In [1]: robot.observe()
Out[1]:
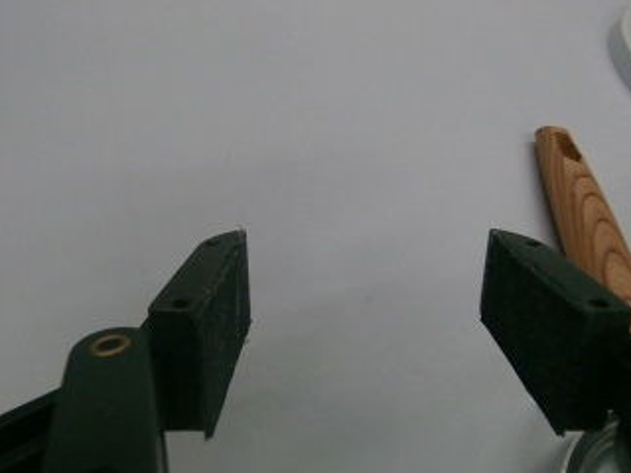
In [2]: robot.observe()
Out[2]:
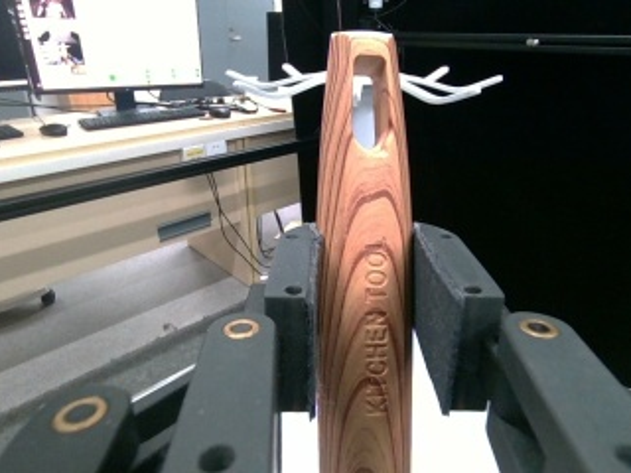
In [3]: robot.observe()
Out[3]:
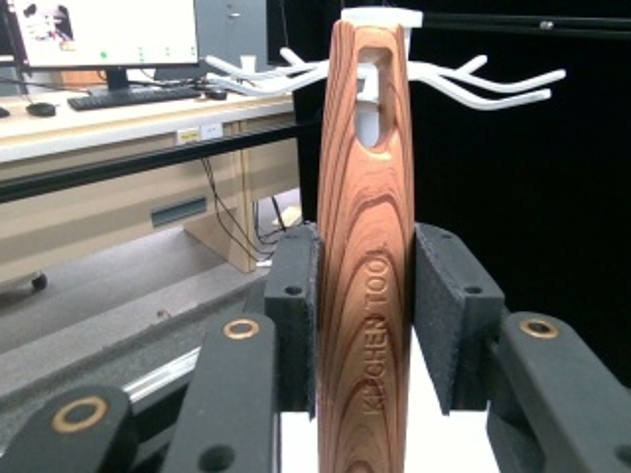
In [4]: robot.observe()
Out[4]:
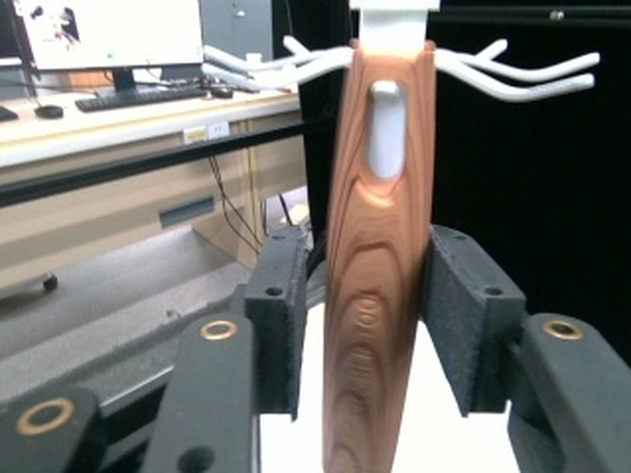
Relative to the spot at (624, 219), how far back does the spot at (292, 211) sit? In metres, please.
Approx. 1.225 m.

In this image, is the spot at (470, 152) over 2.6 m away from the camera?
No.

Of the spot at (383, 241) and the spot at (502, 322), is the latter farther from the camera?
No.

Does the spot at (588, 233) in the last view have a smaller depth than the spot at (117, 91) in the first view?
No.

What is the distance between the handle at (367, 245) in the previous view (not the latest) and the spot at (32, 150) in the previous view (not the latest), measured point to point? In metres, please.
Approx. 1.366 m.

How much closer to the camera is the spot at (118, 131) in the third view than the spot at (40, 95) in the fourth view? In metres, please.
0.404 m.

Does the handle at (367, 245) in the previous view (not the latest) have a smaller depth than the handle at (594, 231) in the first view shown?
Yes.

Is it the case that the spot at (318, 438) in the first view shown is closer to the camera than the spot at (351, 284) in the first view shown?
Yes.

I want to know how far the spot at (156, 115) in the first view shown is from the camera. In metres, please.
Approx. 0.190 m.

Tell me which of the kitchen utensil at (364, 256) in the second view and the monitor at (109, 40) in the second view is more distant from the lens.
The monitor.

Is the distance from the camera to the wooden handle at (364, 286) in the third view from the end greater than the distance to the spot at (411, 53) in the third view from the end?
No.

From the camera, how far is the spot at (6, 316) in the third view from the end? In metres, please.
Approx. 1.801 m.

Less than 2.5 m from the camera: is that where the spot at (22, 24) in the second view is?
Yes.

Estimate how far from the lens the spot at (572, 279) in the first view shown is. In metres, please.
Approx. 0.077 m.

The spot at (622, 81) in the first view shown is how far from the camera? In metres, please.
Approx. 0.252 m.

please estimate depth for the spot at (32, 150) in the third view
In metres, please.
Approx. 1.184 m.

